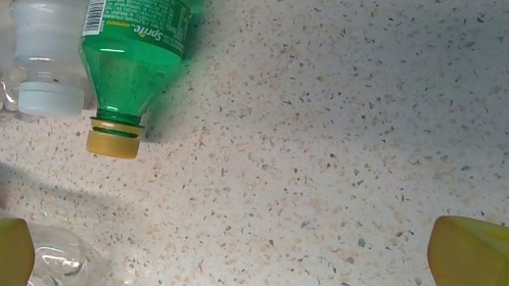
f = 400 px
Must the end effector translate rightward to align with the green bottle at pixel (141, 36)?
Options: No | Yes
No
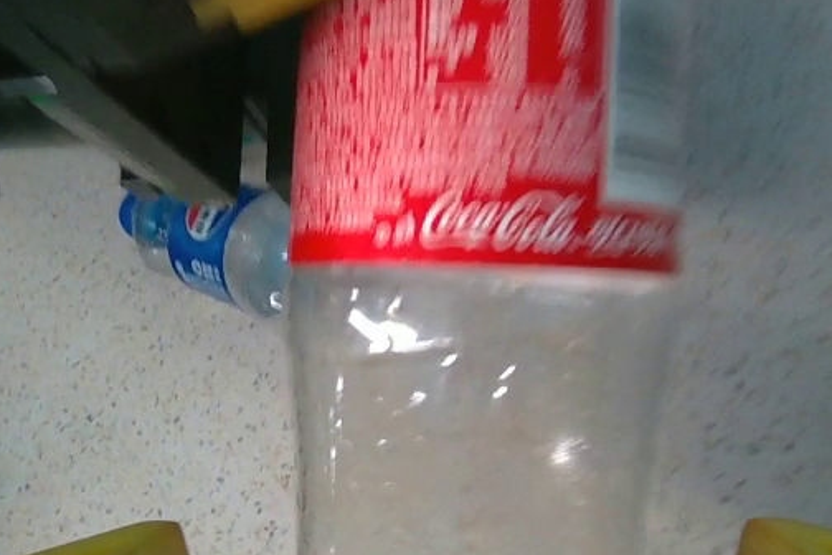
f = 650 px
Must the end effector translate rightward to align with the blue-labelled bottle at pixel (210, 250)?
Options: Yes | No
No
